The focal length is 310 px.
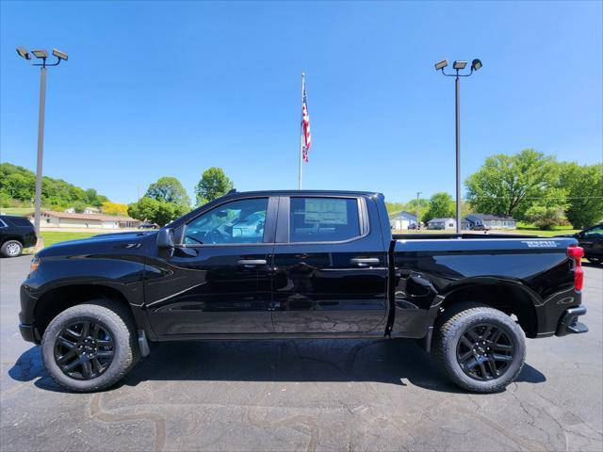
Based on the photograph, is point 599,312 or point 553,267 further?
point 599,312

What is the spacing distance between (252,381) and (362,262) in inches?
62.9

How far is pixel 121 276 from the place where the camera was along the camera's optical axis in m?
2.80

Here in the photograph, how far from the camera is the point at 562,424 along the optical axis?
7.98 ft

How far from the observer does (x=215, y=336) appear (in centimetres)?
292

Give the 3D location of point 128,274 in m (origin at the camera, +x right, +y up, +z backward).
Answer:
(-1.56, -0.44, -2.80)

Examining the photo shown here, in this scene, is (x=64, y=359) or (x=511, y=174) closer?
(x=64, y=359)

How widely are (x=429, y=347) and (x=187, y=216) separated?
103 inches

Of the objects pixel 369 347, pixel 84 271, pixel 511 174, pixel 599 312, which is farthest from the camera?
pixel 511 174

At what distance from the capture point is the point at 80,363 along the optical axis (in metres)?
2.84

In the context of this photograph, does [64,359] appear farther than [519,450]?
Yes

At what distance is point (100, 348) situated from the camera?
9.40ft

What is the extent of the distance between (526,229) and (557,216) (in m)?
5.59

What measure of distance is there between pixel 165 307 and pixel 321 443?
1.71 m

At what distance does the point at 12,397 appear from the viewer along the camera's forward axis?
272 cm

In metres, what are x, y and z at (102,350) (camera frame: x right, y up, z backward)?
(-1.84, -1.15, -2.86)

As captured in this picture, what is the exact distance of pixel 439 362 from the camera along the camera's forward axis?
294 cm

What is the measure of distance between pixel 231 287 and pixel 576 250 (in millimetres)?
3193

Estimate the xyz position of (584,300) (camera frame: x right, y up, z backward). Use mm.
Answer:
(5754, -1522, -6297)

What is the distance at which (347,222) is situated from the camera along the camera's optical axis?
9.89 ft

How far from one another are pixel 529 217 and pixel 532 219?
2.54ft

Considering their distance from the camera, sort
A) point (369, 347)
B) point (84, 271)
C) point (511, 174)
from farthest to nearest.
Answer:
1. point (511, 174)
2. point (369, 347)
3. point (84, 271)

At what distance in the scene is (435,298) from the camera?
286 centimetres
